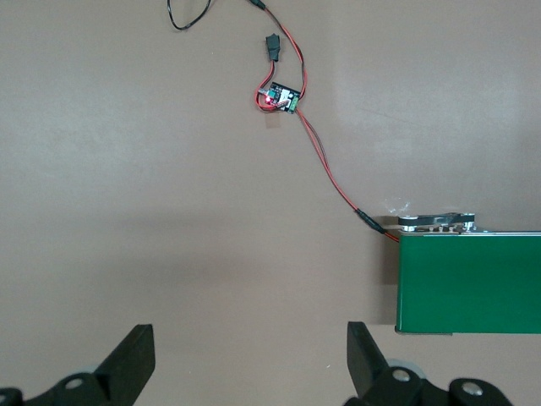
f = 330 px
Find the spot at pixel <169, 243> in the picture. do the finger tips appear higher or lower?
lower
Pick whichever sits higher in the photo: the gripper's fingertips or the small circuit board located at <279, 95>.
the small circuit board located at <279, 95>
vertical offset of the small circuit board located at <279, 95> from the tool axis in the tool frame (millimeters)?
206 mm up
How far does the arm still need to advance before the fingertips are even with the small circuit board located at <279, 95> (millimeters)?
371 mm
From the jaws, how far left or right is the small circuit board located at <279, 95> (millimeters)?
19 mm right
